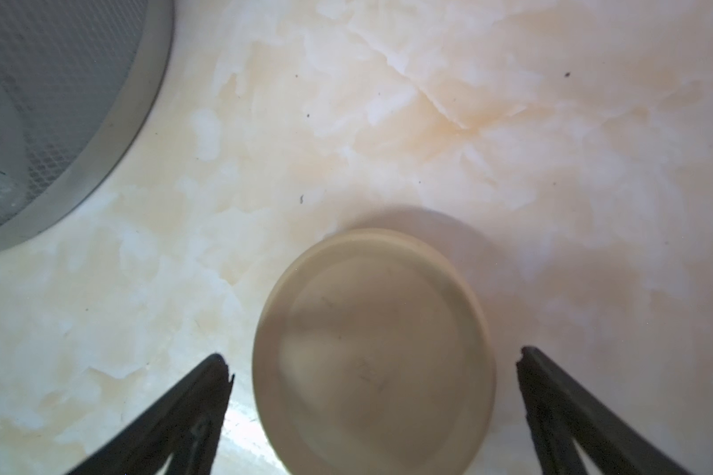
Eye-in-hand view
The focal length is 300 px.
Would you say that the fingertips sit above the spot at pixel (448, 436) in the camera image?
Yes.
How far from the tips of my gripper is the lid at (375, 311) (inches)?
0.7 inches from the fingertips.
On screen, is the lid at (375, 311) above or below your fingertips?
In the image, the lid at (375, 311) is above the fingertips.
